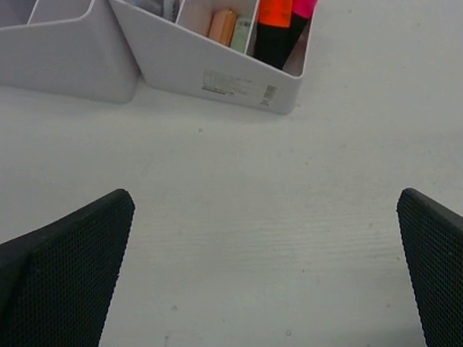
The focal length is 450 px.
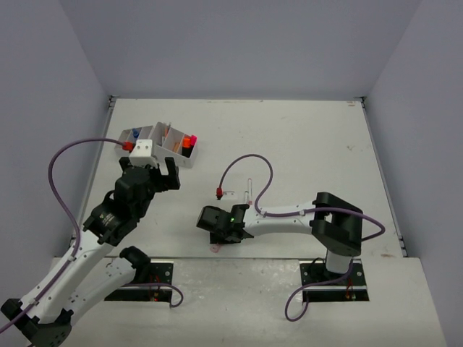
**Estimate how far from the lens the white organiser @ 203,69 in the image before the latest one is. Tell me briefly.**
Maybe 36.2 cm.

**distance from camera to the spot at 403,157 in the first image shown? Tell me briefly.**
About 40.0 cm from the camera.

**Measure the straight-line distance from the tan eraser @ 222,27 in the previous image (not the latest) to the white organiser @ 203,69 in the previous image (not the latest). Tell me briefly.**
Around 7.7 cm.

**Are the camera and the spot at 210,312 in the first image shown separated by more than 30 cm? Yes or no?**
yes

